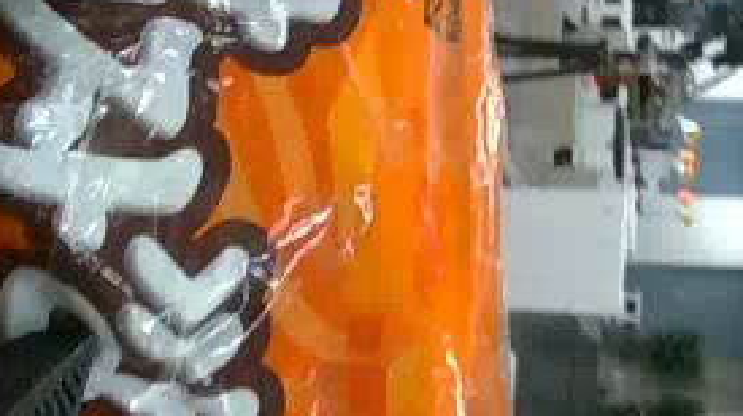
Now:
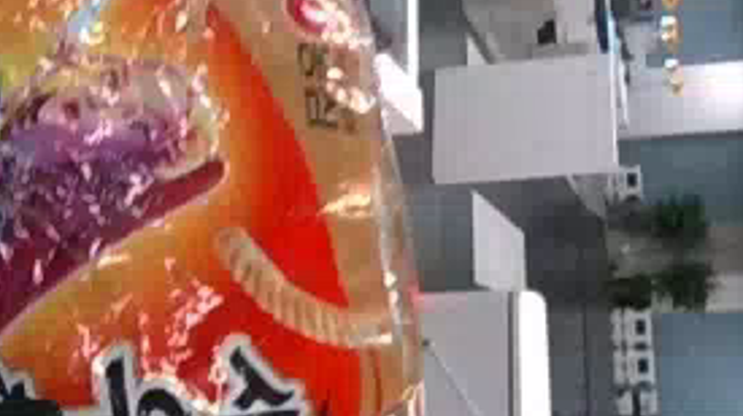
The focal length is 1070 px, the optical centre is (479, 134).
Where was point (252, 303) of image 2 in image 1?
out of view
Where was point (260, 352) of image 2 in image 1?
out of view
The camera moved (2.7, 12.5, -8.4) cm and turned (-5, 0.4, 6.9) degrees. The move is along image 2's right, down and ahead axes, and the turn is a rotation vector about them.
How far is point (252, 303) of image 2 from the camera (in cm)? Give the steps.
Match in image 1: out of view, so can't triangulate
Depth ≈ 25.5 cm
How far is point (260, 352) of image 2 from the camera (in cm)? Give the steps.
Match in image 1: out of view, so can't triangulate
Depth ≈ 25.3 cm
